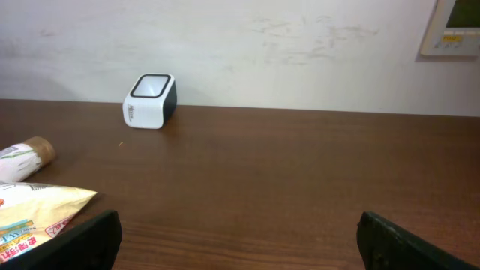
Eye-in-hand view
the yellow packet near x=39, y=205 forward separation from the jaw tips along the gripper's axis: 13.1 cm
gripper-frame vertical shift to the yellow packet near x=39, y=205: 10.7 cm down
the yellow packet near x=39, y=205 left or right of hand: left
